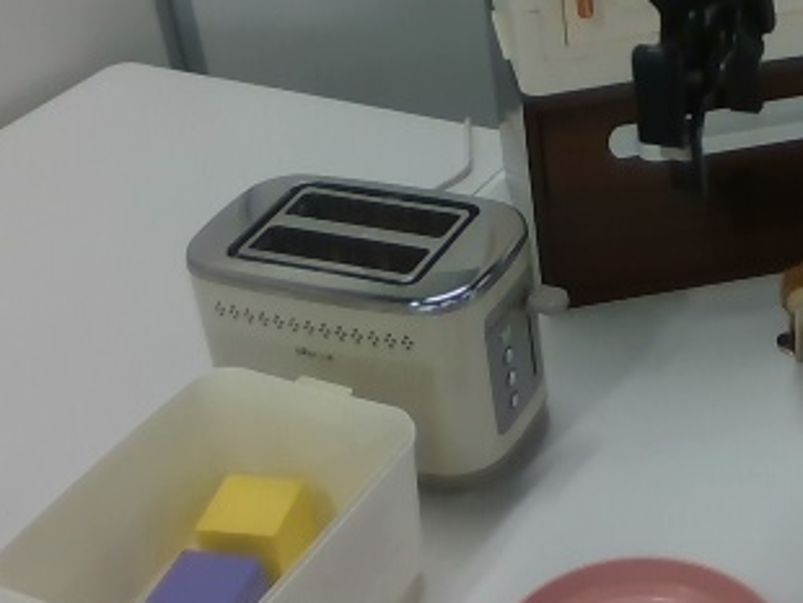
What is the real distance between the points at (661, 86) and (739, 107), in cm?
13.9
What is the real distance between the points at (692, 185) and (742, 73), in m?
0.098
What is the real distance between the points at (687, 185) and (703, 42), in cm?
8.5
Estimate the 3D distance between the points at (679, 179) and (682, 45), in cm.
8.5
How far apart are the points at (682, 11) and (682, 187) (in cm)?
10.9
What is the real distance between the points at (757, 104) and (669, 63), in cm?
14.4
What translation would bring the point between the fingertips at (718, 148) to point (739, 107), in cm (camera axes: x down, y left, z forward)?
-2.8, -1.6, 2.9
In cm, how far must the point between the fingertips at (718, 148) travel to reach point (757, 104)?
4.5
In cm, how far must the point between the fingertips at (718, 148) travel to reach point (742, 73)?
5.2
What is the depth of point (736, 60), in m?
0.983
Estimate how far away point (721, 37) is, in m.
0.900
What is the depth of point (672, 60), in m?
0.865
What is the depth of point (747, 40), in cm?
94.8
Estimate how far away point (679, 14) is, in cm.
88.1
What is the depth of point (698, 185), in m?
0.932
